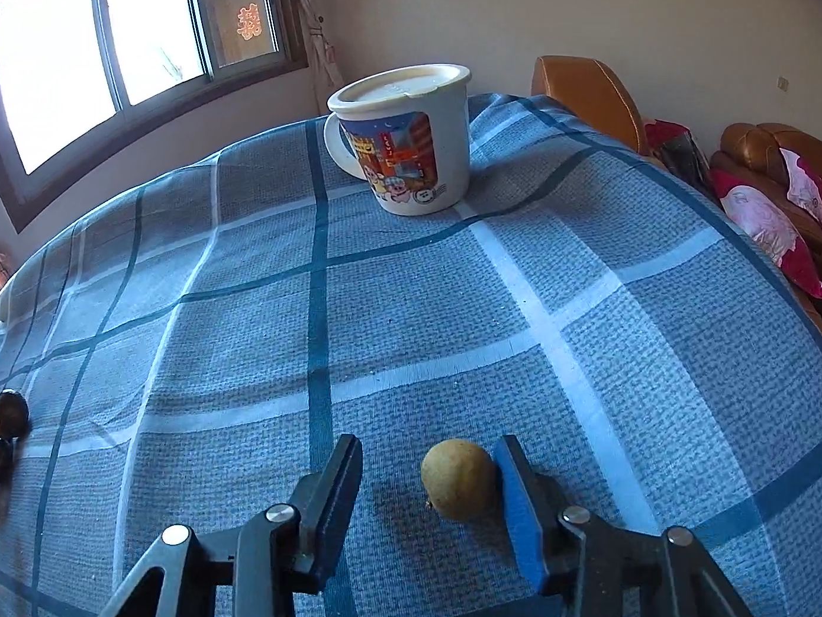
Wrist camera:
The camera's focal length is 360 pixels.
Q1. For the blue checked bench cloth and the dull yellow round fruit at column 458, row 472, whose distance to the camera is larger?
a) the blue checked bench cloth b) the dull yellow round fruit
A1. a) the blue checked bench cloth

Q2. Do you know how wide the dull yellow round fruit at column 458, row 472 is?
a) 12 mm b) 23 mm c) 43 mm d) 81 mm
A2. b) 23 mm

Q3. How far would I have to move to get from the blue checked bench cloth at column 241, row 312 to the dull yellow round fruit at column 458, row 472 in a straight line?
a) 166 mm b) 272 mm c) 446 mm d) 101 mm
A3. a) 166 mm

